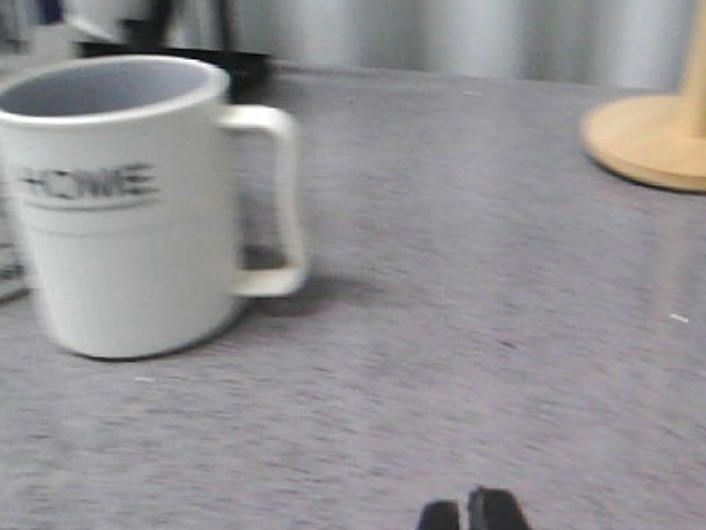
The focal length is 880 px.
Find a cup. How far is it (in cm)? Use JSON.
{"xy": [108, 146], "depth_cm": 29.6}
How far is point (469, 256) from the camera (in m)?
0.419
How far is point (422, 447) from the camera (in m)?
0.298
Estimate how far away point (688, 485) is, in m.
0.282
